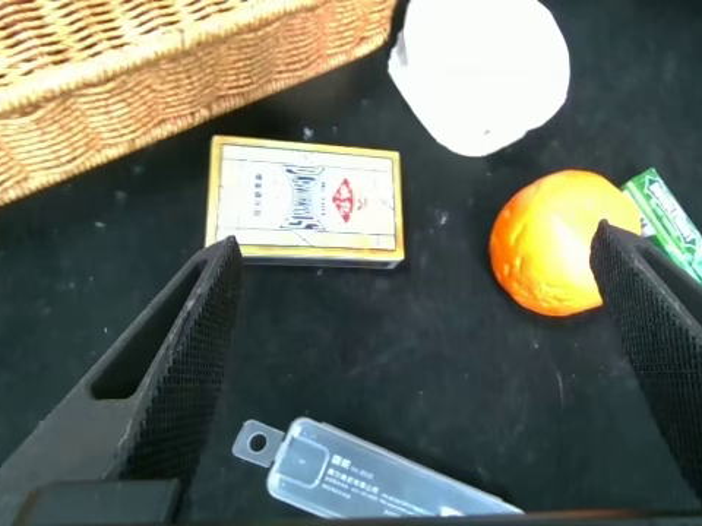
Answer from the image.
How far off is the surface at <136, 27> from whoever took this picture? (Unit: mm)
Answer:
I'd estimate 256 mm.
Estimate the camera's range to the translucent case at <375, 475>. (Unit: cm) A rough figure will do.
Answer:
I'd say 21 cm.
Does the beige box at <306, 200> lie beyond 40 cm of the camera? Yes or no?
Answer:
no
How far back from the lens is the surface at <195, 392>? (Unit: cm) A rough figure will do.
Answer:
Approximately 9 cm.
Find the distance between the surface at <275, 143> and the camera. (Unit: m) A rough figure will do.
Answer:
0.24 m.
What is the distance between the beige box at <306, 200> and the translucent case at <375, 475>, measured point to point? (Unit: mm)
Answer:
Around 134 mm.
